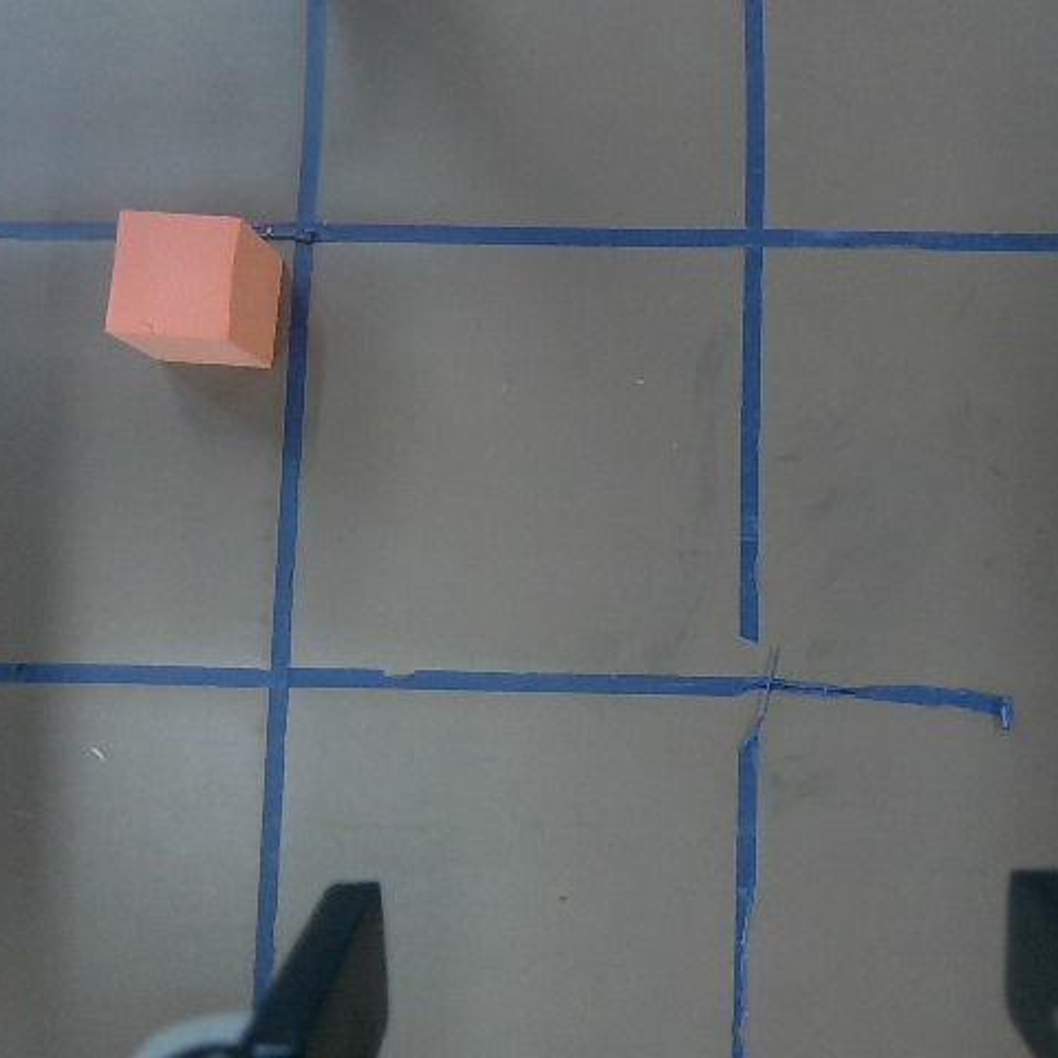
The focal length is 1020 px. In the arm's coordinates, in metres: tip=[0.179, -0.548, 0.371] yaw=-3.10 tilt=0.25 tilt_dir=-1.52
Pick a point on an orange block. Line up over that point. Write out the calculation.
Orange block: pixel (195, 292)
Where the gripper would land: (647, 752)
Error right in the picture ≈ -0.214 m
Error up in the picture ≈ 0.224 m
Picture right, in the arm's axes = (cos(yaw), sin(yaw)) = (cos(-3.10), sin(-3.10)) = (-0.999, -0.042)
Picture up, in the arm's axes = (-sin(yaw), cos(yaw)) = (0.042, -0.999)
Move = error right × picture right + error up × picture up = -0.214 × (-0.999, -0.042) + 0.224 × (0.042, -0.999) = (0.223, -0.215) m
Target = tip + move = (0.179, -0.548) + (0.223, -0.215) = (0.402, -0.763) m
Distance to move = √(0.223² + (-0.215)²) = 0.310 m
Lined up to begin with (within 0.02 m)? 0.310 ≥ 0.02, so no
